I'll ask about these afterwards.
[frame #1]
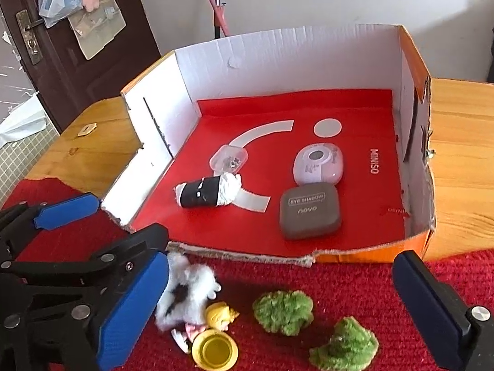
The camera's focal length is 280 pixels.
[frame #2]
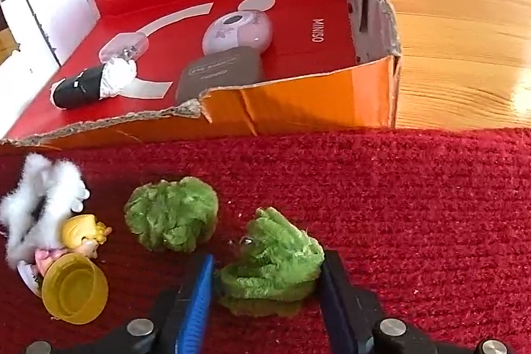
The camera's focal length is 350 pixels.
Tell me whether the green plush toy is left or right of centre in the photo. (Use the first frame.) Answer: Right.
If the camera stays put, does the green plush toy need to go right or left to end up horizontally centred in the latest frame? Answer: Right.
